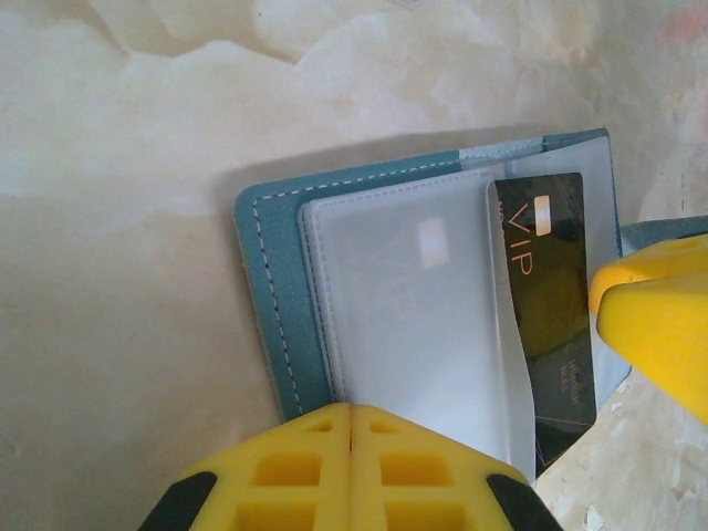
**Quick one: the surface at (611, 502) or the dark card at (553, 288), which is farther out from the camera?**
The surface at (611, 502).

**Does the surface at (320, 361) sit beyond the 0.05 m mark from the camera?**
Yes.

